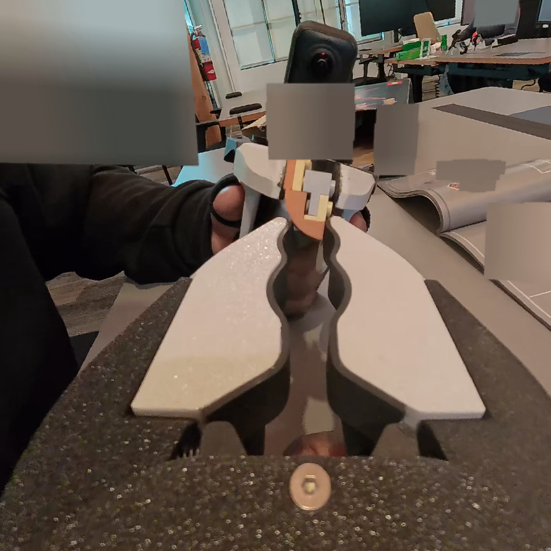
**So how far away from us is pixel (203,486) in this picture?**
Approx. 2.1 inches.

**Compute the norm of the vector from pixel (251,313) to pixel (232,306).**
Approx. 0.2 inches.

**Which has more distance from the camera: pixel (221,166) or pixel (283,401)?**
Pixel (221,166).

